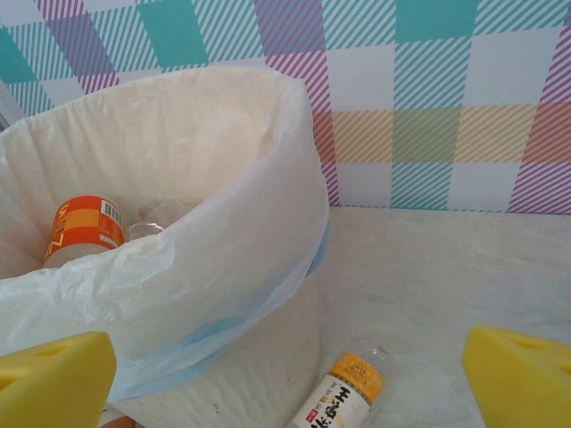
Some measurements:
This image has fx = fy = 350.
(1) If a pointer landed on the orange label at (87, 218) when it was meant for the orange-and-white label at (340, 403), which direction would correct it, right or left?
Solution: right
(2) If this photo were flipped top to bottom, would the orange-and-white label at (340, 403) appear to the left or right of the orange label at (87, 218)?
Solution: right
